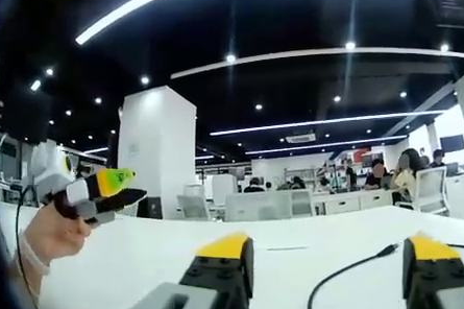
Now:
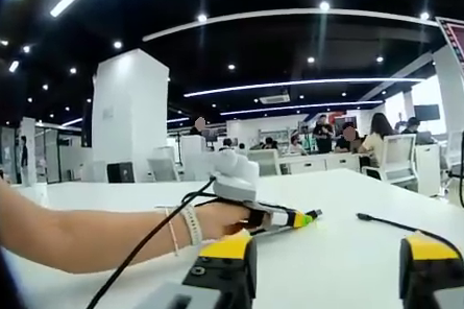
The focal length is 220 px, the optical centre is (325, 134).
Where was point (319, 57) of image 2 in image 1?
[345, 96]
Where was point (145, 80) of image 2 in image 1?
[173, 117]
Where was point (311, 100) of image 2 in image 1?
[336, 138]
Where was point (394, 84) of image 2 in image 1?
[417, 117]
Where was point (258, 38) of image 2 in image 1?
[285, 78]
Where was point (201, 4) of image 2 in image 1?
[230, 45]
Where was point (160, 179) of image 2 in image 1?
[189, 215]
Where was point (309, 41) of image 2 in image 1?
[335, 80]
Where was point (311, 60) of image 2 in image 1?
[337, 98]
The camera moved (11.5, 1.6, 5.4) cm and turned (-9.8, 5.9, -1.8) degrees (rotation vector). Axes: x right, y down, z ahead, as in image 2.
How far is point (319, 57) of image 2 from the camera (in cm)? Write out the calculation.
Match in image 1: (345, 96)
Lens distortion: small
Corrected for the turn = (345, 96) rotated by (9.8, -5.9, 1.8) degrees = (324, 56)
Parallax in x = 324 − 319 = 5 px, too small to triangulate
Estimated depth ≈ 465.2 cm
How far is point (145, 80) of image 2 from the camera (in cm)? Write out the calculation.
Match in image 1: (173, 117)
Lens distortion: too large to triangulate
Estimated depth ≈ 243.4 cm
